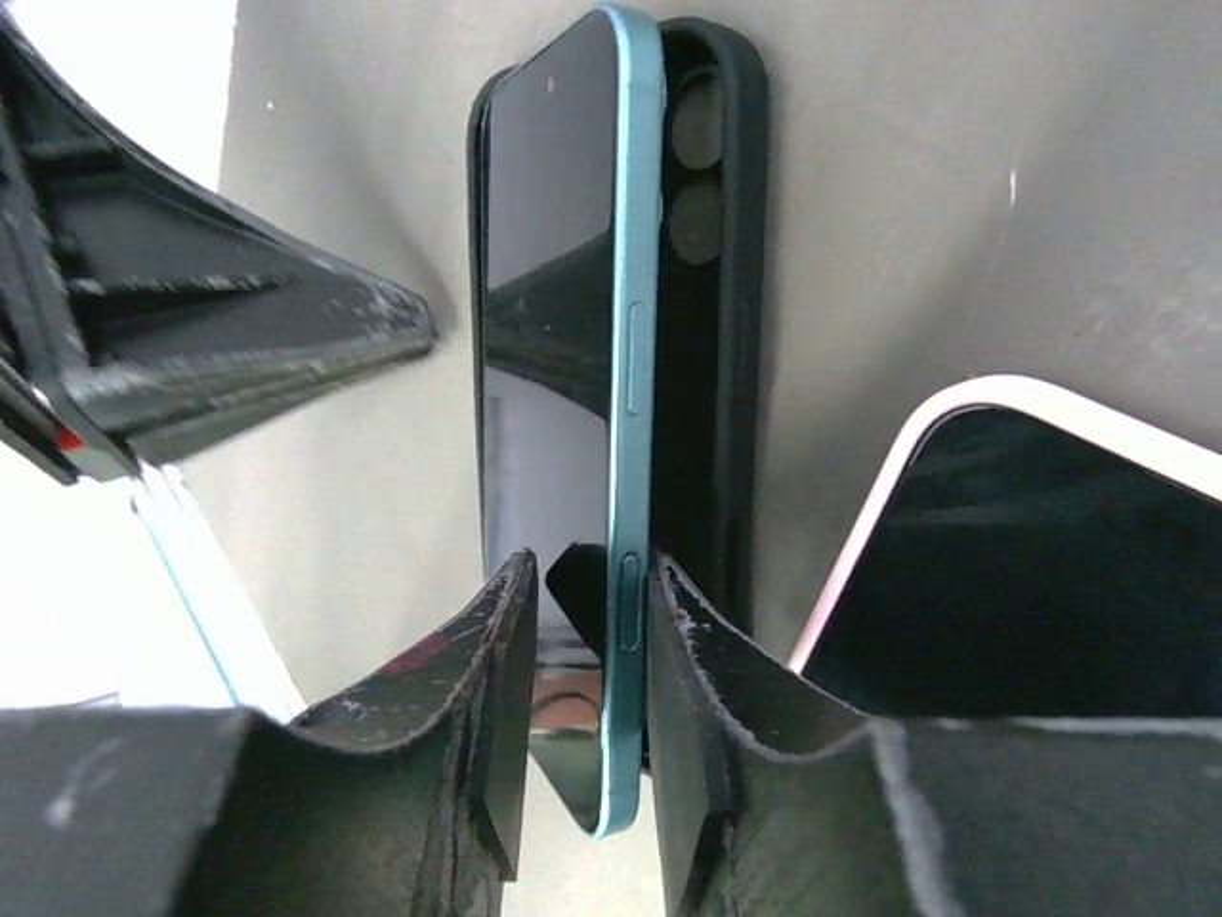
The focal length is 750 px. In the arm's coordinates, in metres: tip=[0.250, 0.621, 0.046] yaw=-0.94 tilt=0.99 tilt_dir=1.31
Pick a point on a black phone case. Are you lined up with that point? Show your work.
Black phone case: at (707, 373)
Spot straight below the gripper: (591, 566)
Offset right in the image: about 0.018 m
Offset up in the image: about 0.039 m
Image right, in the arm's axes = (cos(yaw), sin(yaw)) = (cos(-0.94), sin(-0.94)) = (0.590, -0.808)
Image up, in the arm's axes = (-sin(yaw), cos(yaw)) = (0.808, 0.590)
Move = offset right * image right + offset up * image up = 0.018 * (0.590, -0.808) + 0.039 * (0.808, 0.590) = (0.042, 0.008) m
Target = tip + move = (0.250, 0.621) + (0.042, 0.008) = (0.292, 0.629) m
Distance to move = sqrt(0.042^2 + 0.008^2) = 0.043 m
Lined up (within 0.02 m)? 0.043 >= 0.02, so no
